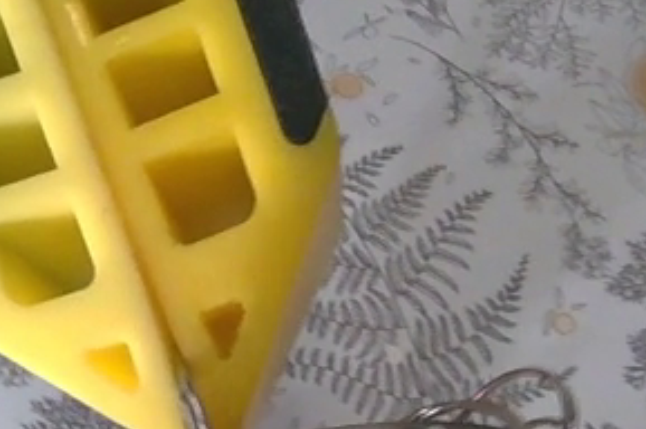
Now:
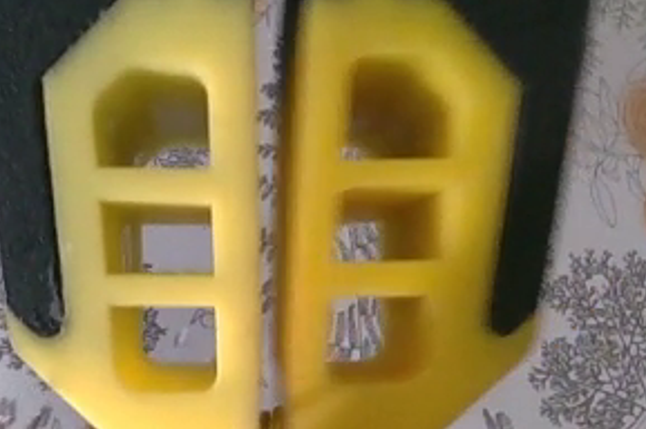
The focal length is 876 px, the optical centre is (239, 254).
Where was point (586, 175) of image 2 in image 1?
[617, 161]
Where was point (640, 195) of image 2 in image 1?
out of view
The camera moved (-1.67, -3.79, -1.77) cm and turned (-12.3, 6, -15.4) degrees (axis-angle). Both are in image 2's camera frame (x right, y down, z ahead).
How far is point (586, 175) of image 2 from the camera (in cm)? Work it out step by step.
In image 1: (617, 161)
Lens distortion: small
Without the rotation = (617, 161) rotated by (12.3, -6, 15.4) degrees = (560, 67)
Parallax in y = 67 − 175 = -108 px
Pixels from centre = 67 − 254 = -187 px
Depth = (focal length × move down − pixels from centre × move ahead) ÷ parallax = (876 × (-3.79) − (-187) × (-1.77)) ÷ (-108) = (-3320.04 − 330.99) ÷ (-108) = -3651.03 ÷ (-108) = 33.8 cm
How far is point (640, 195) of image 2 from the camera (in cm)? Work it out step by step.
In image 1: out of view, so can't triangulate
Estimated depth ≈ 34.3 cm
